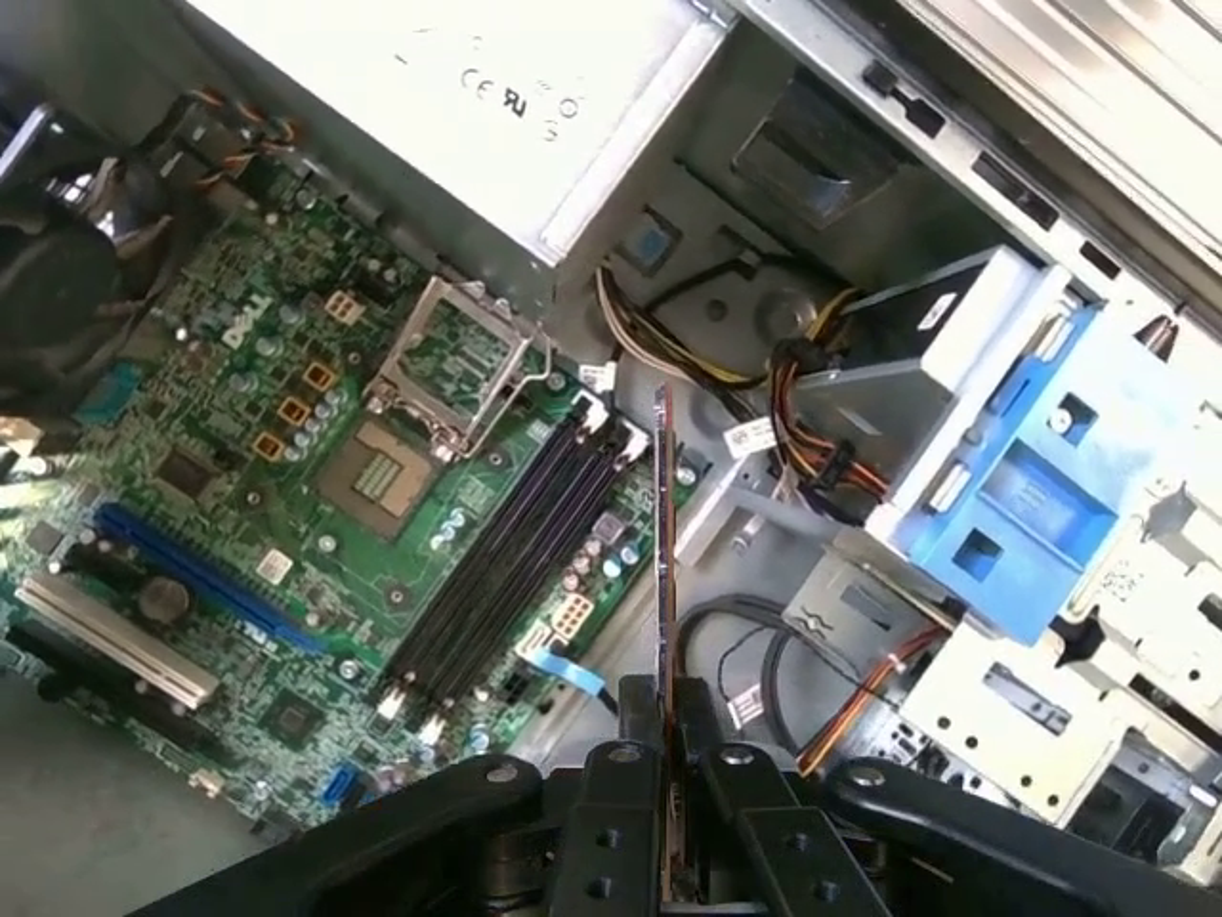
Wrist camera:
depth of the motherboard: 33 centimetres
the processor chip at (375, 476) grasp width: 4 centimetres
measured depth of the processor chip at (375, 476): 33 centimetres
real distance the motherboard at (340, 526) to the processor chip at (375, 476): 3 centimetres
